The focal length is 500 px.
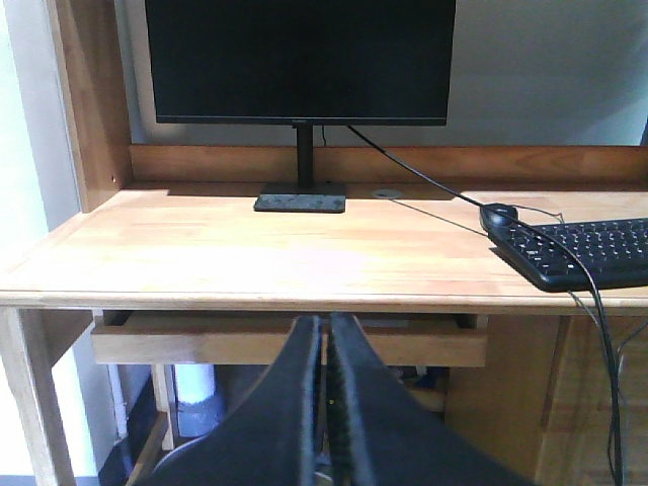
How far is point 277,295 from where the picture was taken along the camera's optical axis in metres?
0.644

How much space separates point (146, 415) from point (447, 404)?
0.786 m

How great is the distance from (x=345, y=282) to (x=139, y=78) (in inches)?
28.31

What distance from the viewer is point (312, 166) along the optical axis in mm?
1052

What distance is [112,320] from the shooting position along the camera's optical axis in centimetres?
68.0

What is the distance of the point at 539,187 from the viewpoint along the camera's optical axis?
1.081m

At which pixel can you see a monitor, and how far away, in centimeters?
[301,61], 89.7 centimeters

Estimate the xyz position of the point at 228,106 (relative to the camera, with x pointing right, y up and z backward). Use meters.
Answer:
(-0.185, 0.224, -0.925)

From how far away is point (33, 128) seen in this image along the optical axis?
2.840 ft

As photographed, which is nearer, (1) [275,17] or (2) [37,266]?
(2) [37,266]

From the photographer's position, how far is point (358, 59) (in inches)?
35.27

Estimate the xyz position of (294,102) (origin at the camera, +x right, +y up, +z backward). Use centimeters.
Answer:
(-6.4, 23.1, -92.3)

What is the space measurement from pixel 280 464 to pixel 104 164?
1016 mm

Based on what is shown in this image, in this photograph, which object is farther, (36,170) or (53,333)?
(36,170)

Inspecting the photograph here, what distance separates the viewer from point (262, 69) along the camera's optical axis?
90.1cm

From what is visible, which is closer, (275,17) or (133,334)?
(133,334)

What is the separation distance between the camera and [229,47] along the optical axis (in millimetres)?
887

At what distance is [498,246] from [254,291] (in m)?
0.376
